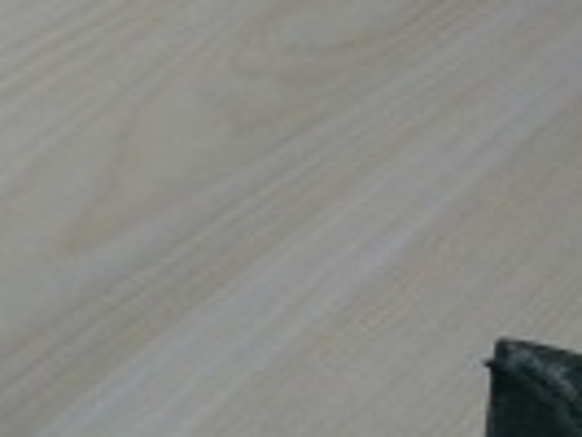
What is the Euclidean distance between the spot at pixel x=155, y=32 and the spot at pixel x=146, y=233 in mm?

76 mm

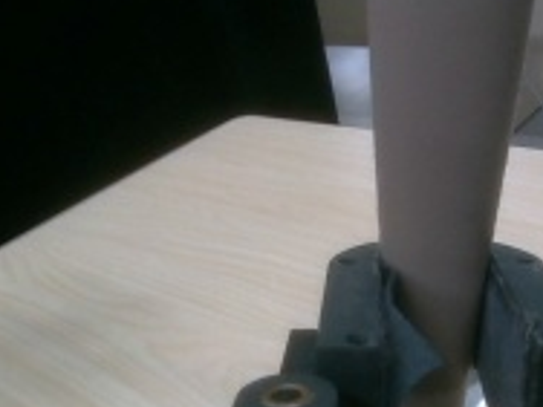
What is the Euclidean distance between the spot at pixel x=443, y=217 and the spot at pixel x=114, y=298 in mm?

482 mm

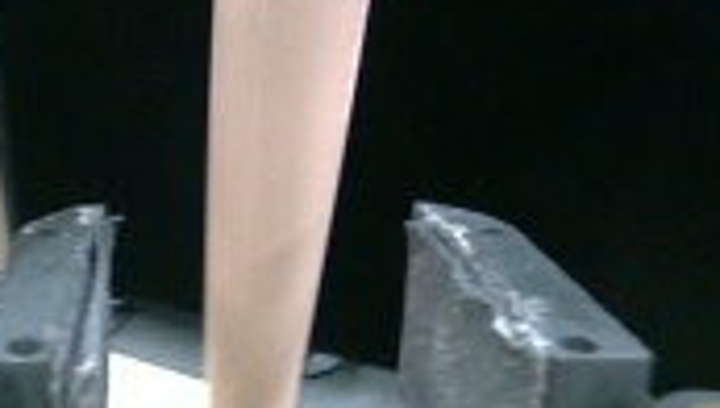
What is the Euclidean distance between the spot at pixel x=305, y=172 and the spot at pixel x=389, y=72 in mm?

975 mm

